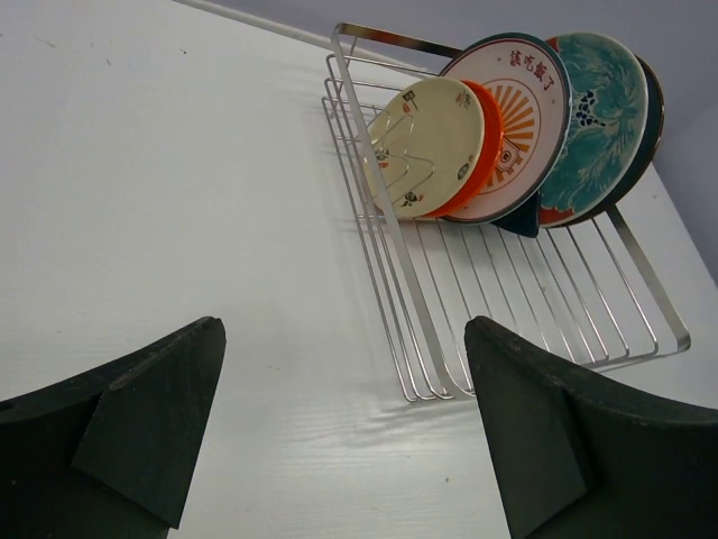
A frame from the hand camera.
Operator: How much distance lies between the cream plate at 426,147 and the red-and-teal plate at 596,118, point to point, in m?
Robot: 0.181 m
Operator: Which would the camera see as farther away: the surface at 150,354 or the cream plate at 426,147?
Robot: the cream plate at 426,147
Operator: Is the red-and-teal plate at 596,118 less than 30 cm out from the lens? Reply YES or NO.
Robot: NO
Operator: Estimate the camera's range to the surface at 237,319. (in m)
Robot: 0.381 m
